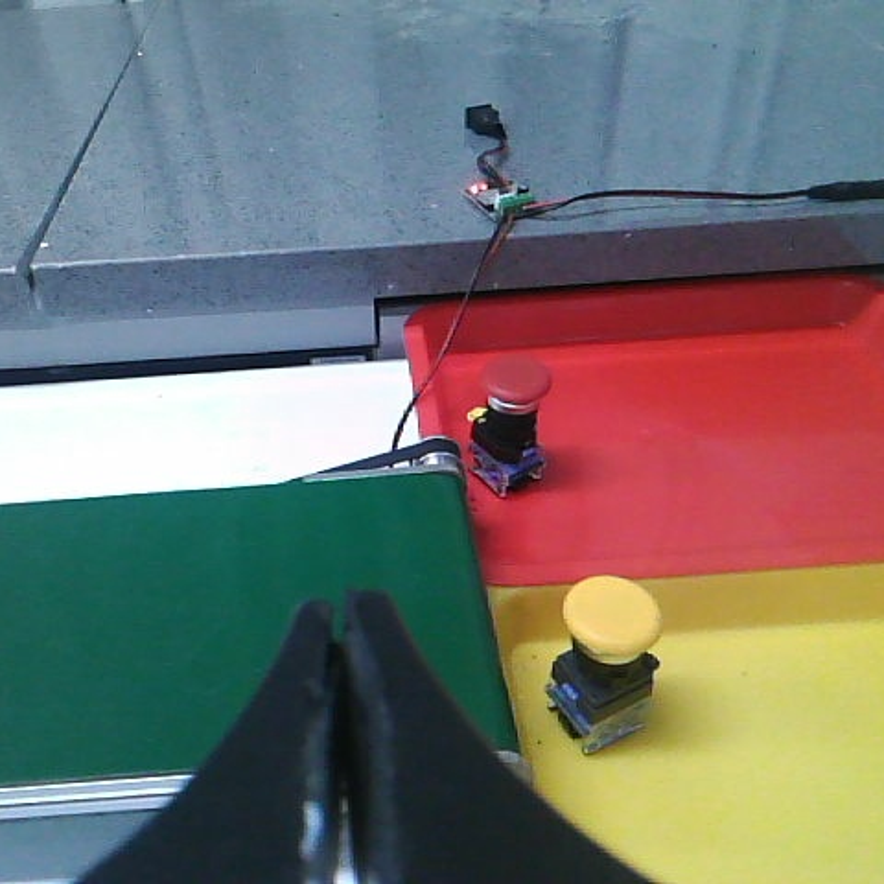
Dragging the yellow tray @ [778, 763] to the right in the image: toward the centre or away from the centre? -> away from the centre
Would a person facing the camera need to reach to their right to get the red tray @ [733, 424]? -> no
